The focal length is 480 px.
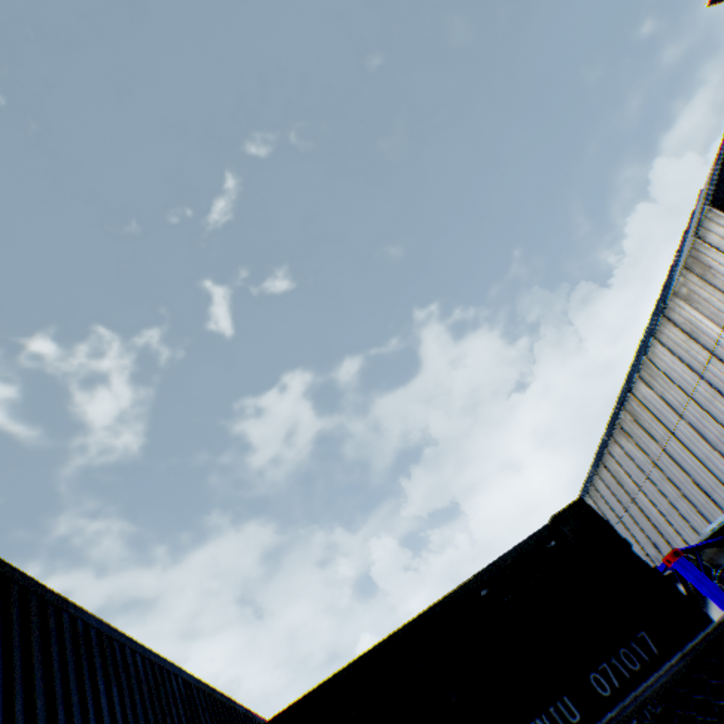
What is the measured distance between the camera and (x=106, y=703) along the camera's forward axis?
5.19m

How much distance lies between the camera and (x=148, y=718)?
5.95 metres

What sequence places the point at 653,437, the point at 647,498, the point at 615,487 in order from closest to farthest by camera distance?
the point at 653,437, the point at 647,498, the point at 615,487

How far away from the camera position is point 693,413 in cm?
2381

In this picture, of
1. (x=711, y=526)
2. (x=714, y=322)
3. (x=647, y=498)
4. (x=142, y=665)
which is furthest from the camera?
(x=647, y=498)

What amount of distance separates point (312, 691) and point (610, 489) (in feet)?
117

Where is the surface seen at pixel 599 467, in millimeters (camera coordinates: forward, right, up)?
(33366, 16244, -7286)

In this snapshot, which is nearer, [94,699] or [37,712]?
[37,712]

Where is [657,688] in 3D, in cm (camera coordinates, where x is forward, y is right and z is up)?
(216, 131, -146)

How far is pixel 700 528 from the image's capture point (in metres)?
25.8

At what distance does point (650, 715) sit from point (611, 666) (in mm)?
225

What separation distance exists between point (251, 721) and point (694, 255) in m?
23.4

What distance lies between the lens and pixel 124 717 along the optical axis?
5.45 metres

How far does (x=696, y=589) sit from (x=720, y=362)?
17.3 m

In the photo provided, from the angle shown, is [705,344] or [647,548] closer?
[705,344]

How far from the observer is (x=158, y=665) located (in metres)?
7.08

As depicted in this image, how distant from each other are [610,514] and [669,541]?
5431 mm

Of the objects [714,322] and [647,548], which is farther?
[647,548]

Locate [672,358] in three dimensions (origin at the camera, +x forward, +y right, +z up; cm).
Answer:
(2399, 1517, 14)

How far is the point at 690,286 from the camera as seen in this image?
21720 millimetres

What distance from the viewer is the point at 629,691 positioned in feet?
7.66

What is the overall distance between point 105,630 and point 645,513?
32265 mm

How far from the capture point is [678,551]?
7678mm
